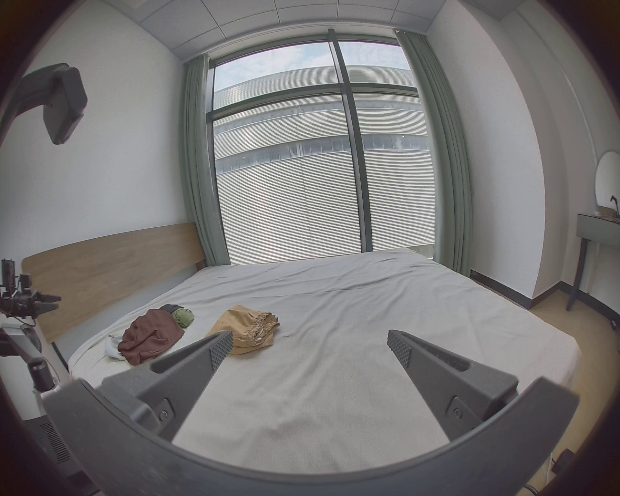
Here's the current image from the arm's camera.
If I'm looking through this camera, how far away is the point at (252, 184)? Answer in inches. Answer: 59.2in
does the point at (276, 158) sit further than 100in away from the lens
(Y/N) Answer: N
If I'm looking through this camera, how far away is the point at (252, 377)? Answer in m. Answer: 0.371m
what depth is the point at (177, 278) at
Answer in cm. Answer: 114.9cm
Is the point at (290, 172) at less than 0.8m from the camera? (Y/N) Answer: N
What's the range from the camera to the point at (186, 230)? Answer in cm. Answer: 133.7cm
